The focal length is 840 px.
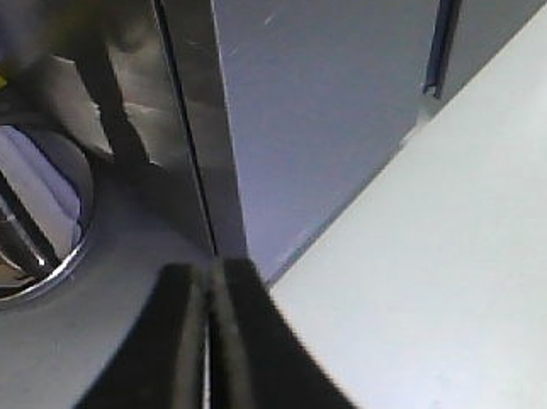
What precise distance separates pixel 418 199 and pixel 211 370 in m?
1.175

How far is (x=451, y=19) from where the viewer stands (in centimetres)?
111.5

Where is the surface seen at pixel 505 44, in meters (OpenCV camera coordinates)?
(0.371, -0.257, 1.370)

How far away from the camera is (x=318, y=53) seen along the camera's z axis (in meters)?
0.838

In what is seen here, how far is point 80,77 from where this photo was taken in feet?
3.289

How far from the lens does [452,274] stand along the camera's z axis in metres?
1.203

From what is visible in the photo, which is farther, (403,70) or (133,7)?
(403,70)

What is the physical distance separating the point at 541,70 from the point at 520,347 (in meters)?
0.448

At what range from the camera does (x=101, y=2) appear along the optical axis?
2.543ft

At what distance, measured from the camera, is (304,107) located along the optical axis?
0.894 meters

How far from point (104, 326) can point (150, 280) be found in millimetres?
89

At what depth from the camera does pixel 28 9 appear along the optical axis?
0.950 meters

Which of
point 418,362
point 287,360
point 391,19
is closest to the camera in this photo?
point 287,360

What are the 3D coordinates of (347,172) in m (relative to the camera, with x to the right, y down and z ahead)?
(0.098, -0.043, 1.133)

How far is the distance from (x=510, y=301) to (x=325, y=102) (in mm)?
433

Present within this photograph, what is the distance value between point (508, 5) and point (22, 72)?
72.1 cm

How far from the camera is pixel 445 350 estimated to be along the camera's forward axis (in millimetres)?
1157

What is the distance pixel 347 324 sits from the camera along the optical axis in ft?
3.860

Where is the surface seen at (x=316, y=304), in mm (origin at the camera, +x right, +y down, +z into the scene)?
(59, 136, 1191)

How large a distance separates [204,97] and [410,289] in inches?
21.12

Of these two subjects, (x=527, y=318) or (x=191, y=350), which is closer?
(x=191, y=350)

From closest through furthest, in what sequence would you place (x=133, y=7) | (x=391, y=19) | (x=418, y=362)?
1. (x=133, y=7)
2. (x=391, y=19)
3. (x=418, y=362)

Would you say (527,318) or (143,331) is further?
(527,318)
